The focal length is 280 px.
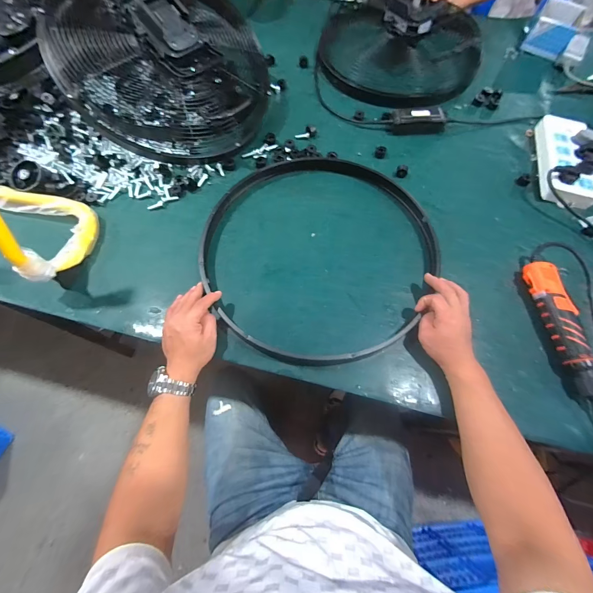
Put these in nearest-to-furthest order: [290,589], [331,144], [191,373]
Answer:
[290,589], [191,373], [331,144]

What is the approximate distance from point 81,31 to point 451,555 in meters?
1.606

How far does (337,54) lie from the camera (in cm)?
84.1

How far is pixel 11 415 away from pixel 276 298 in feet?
4.781

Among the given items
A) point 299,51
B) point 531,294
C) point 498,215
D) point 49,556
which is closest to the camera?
point 531,294

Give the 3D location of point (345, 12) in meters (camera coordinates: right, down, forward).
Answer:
(0.151, -0.872, 0.871)

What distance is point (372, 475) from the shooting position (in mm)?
546

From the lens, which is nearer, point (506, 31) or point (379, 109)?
point (379, 109)

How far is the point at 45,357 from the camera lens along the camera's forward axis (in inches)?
50.98

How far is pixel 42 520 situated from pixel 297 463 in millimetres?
1179

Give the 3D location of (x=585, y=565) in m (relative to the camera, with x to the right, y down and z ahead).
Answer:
(0.301, 0.280, 0.296)

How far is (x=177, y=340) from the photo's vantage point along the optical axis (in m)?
0.425

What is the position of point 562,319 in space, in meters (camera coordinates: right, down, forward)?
(0.434, 0.038, 0.463)

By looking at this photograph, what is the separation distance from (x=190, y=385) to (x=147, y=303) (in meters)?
0.178

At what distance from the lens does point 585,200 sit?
599 mm

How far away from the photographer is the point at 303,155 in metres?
0.664

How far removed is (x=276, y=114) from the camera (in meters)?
0.740

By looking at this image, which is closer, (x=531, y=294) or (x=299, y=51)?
(x=531, y=294)

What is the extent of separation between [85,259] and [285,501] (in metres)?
0.586

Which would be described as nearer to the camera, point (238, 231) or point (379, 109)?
point (238, 231)

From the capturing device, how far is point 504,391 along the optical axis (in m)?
0.459

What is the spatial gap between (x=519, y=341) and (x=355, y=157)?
1.700 feet

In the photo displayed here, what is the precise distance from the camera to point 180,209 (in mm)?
618
